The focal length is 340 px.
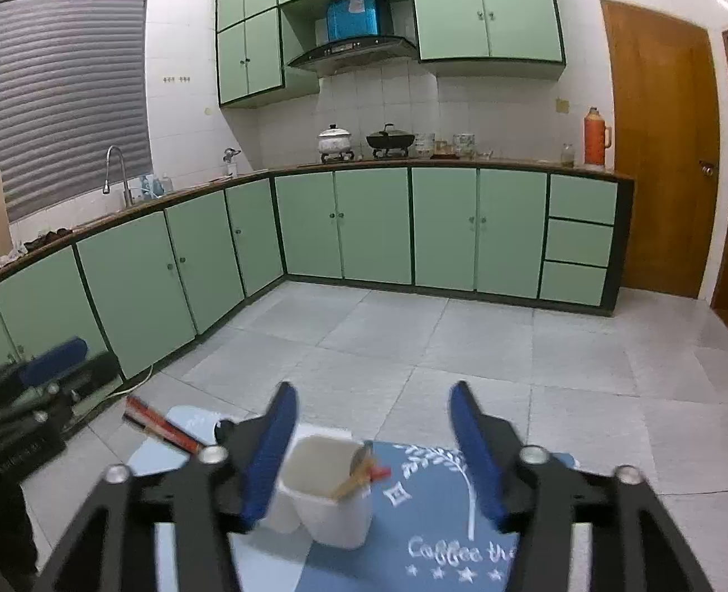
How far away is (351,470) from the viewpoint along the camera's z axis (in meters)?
0.275

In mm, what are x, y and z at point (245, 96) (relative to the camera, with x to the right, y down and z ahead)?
(-854, -1427, 2040)

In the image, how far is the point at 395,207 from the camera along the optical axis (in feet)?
6.109

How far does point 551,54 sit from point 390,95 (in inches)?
45.55

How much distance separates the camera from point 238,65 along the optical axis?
1944mm

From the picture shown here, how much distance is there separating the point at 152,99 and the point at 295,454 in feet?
7.798

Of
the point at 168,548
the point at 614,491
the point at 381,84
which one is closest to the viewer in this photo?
the point at 614,491

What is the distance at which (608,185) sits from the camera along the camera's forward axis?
1.300 meters

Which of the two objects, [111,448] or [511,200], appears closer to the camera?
[111,448]

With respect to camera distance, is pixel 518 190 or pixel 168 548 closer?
pixel 168 548

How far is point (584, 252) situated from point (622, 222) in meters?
0.273

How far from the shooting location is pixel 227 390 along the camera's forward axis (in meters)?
1.341

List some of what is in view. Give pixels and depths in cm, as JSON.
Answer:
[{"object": "holder", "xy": [326, 499], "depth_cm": 23.8}, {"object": "placemat", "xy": [429, 572], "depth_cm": 25.7}]

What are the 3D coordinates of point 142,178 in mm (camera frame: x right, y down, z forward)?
(-1396, -745, 1728)

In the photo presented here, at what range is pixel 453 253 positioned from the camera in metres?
1.837

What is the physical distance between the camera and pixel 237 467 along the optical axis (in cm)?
8.0

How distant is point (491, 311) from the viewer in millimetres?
1757

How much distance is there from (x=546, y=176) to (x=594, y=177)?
0.839 feet
